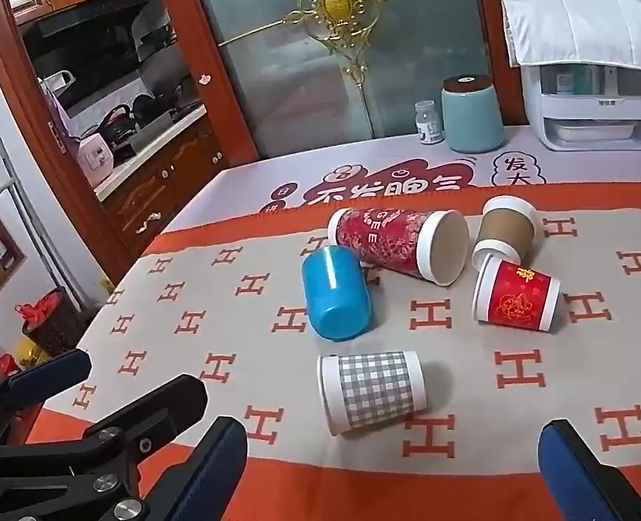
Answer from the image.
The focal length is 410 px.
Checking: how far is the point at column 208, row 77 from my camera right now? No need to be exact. Close to 0.94m.
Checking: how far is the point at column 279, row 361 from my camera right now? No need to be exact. Close to 0.46m.
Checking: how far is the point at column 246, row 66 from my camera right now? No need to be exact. Close to 0.93m.
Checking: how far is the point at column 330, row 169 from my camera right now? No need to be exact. Close to 0.85m.
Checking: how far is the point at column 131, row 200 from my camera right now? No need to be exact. Close to 1.68m.
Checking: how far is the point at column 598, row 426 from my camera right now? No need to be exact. Close to 0.26m.
